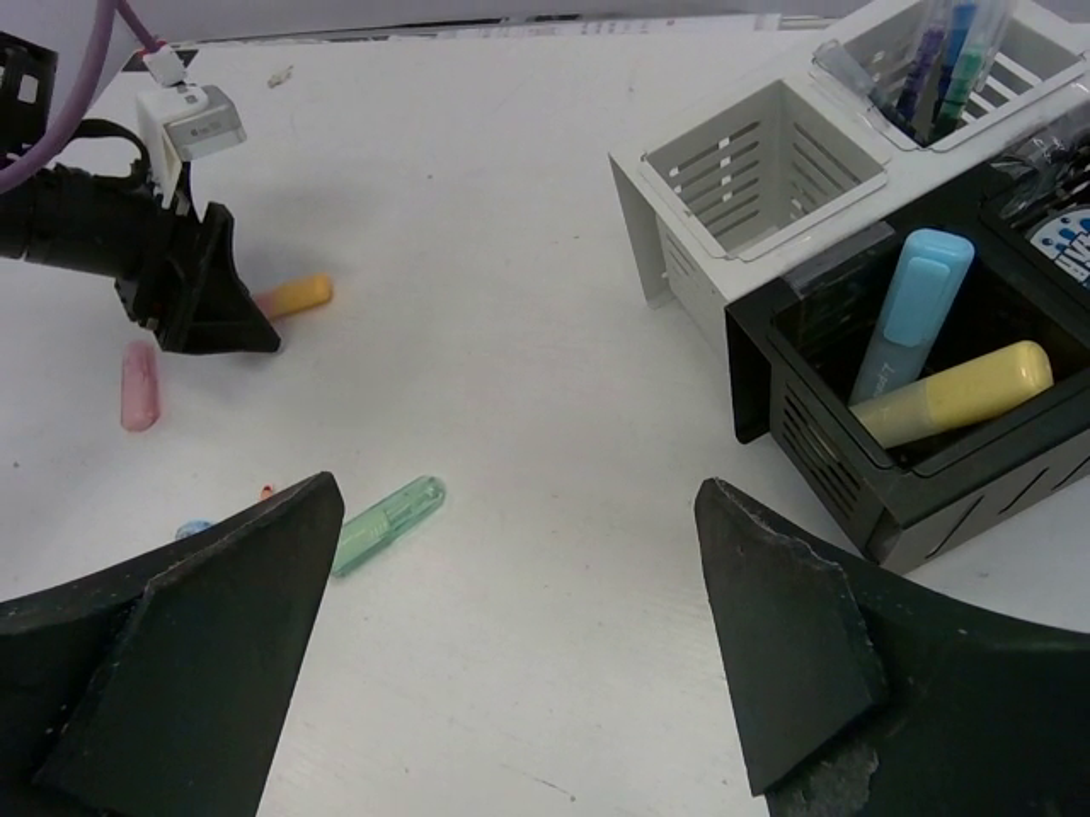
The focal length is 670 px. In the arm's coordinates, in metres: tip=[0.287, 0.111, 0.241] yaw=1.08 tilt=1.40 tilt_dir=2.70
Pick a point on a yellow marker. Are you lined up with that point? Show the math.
Yellow marker: pixel (993, 383)
Going straight down, the gripper lands at: (659, 657)
Offset right in the picture ≈ 0.142 m
Offset up in the picture ≈ 0.068 m
Picture right, in the arm's axes = (cos(yaw), sin(yaw)) = (cos(1.08), sin(1.08)) = (0.471, 0.882)
Picture up, in the arm's axes = (-sin(yaw), cos(yaw)) = (-0.882, 0.471)
Move = offset right × picture right + offset up × picture up = 0.142 × (0.471, 0.882) + 0.068 × (-0.882, 0.471) = (0.007, 0.157) m
Goal = tip + move = (0.287, 0.111) + (0.007, 0.157) = (0.294, 0.268) m
Length of the move = √(0.007² + 0.157²) = 0.157 m
Lined up (within 0.02 m)? 0.157 ≥ 0.02, so no
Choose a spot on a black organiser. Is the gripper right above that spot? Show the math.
Black organiser: pixel (922, 497)
Going straight down, the gripper lands at: (659, 657)
Offset right in the picture ≈ 0.105 m
Offset up in the picture ≈ 0.023 m
Picture right, in the arm's axes = (cos(yaw), sin(yaw)) = (cos(1.08), sin(1.08)) = (0.471, 0.882)
Picture up, in the arm's axes = (-sin(yaw), cos(yaw)) = (-0.882, 0.471)
Move = offset right × picture right + offset up × picture up = 0.105 × (0.471, 0.882) + 0.023 × (-0.882, 0.471) = (0.029, 0.103) m
Goal = tip + move = (0.287, 0.111) + (0.029, 0.103) = (0.316, 0.214) m
Length of the move = √(0.029² + 0.103²) = 0.107 m
Lined up (within 0.02 m)? 0.107 ≥ 0.02, so no
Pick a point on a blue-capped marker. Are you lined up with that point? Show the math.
Blue-capped marker: pixel (937, 259)
Going straight down, the gripper lands at: (659, 657)
Offset right in the picture ≈ 0.130 m
Offset up in the picture ≈ 0.110 m
Picture right, in the arm's axes = (cos(yaw), sin(yaw)) = (cos(1.08), sin(1.08)) = (0.471, 0.882)
Picture up, in the arm's axes = (-sin(yaw), cos(yaw)) = (-0.882, 0.471)
Move = offset right × picture right + offset up × picture up = 0.130 × (0.471, 0.882) + 0.110 × (-0.882, 0.471) = (-0.036, 0.166) m
Goal = tip + move = (0.287, 0.111) + (-0.036, 0.166) = (0.251, 0.277) m
Length of the move = √((-0.036)² + 0.166²) = 0.170 m
Lined up (within 0.02 m)? 0.170 ≥ 0.02, so no
